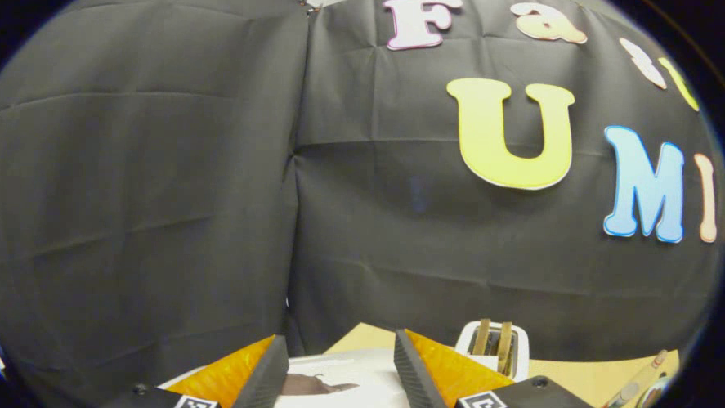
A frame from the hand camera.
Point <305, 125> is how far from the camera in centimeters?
about 74.0 cm
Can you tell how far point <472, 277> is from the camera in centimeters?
about 54.7 cm
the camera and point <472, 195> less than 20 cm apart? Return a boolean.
false
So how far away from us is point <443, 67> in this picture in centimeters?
about 56.6 cm
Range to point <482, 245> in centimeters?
about 53.8 cm
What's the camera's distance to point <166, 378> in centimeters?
about 37.0 cm
